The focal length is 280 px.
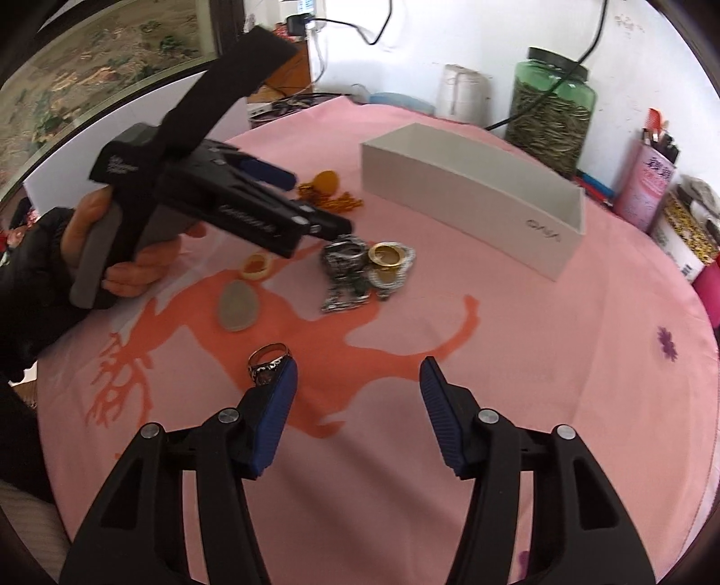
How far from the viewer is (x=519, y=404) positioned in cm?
11.5

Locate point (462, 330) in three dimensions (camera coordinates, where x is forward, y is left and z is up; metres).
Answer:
(0.146, -0.059, -0.020)

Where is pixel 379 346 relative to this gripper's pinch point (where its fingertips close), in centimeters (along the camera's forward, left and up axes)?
(1.3, -1.0, 1.0)

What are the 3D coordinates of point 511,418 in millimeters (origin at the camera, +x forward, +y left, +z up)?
(111, -76, -61)

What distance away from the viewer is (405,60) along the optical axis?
373 mm

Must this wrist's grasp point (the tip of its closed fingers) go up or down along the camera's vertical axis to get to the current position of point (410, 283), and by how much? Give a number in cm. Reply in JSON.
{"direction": "up", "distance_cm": 4.4}

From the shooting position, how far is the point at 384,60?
402 millimetres

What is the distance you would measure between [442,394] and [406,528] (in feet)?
0.22

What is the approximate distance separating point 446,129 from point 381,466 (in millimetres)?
357

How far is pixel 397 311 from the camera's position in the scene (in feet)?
0.51

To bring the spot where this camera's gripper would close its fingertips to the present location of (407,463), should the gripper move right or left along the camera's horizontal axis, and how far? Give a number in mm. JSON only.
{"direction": "right", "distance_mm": 21}

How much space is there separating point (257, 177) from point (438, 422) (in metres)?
0.22

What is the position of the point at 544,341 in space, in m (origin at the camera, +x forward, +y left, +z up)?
(0.137, -0.112, -0.028)

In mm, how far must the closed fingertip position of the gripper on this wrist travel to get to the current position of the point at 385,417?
26

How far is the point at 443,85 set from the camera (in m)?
0.31

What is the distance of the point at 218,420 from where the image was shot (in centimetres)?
6.5

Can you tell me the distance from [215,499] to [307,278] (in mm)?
144

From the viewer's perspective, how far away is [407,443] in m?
0.11

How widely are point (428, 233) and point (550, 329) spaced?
0.11m

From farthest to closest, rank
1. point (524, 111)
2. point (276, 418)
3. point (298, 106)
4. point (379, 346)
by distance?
point (298, 106), point (524, 111), point (379, 346), point (276, 418)

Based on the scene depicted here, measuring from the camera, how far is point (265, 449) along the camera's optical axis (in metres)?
0.07

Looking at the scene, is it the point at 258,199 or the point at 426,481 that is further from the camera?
the point at 258,199

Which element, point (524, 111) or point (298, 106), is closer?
point (524, 111)

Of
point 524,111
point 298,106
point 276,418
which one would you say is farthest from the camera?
point 298,106

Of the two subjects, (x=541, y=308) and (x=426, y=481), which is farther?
(x=541, y=308)

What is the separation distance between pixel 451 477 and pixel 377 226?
17.3 cm

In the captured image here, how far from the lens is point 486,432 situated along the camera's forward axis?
0.06 m
